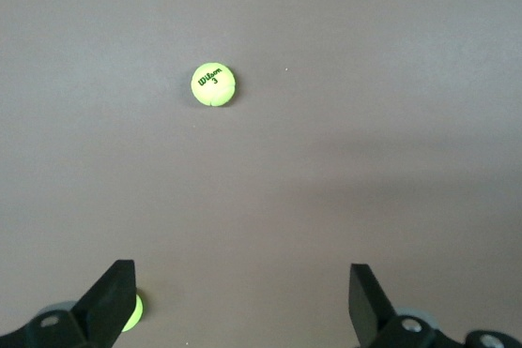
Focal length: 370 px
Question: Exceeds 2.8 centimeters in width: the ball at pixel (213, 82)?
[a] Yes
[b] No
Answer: a

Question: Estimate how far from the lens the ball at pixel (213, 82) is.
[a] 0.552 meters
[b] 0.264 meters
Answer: a

